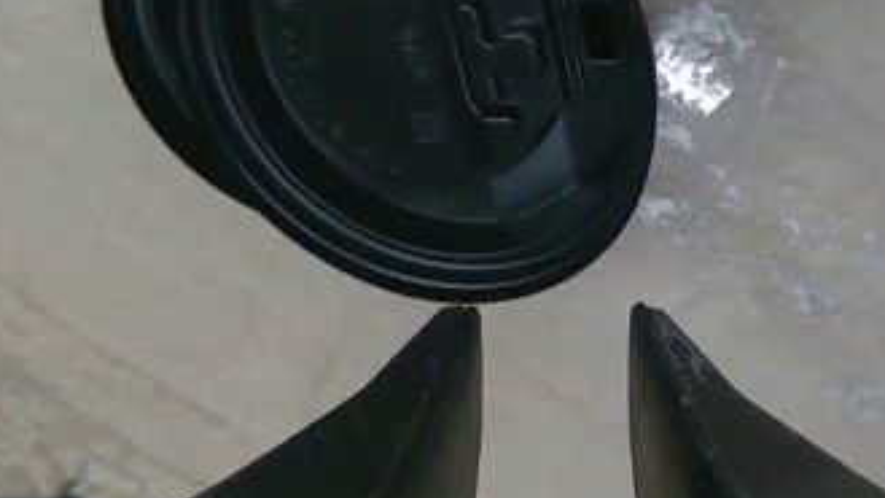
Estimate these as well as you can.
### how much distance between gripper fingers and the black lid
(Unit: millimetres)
76

